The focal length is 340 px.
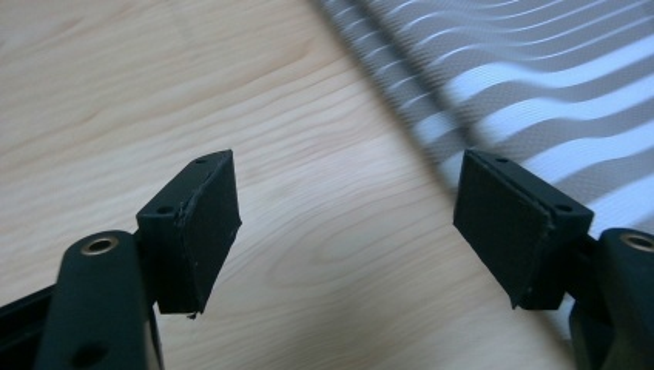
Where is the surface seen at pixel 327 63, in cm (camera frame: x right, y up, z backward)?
(0.0, 7.3, -20.2)

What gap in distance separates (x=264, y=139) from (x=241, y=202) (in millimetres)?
38

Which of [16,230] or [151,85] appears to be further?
[151,85]

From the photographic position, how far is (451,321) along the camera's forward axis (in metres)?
0.13

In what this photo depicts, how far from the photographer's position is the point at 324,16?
0.733 ft

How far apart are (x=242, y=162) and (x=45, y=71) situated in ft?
0.49

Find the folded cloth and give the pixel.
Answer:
(540, 85)

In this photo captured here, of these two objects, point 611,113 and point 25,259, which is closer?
point 25,259

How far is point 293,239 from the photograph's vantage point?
0.15 meters

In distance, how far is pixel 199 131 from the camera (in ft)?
0.59

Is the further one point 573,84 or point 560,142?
point 573,84

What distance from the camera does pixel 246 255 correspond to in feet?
0.49

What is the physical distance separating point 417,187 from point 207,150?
0.11 m

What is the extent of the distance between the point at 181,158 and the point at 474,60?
15.1 centimetres

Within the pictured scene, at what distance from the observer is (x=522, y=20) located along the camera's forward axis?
21.6 cm

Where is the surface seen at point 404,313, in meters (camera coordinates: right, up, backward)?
(0.031, -0.052, -0.135)

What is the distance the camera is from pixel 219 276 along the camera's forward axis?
5.67 inches

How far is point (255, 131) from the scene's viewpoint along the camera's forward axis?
0.18 metres
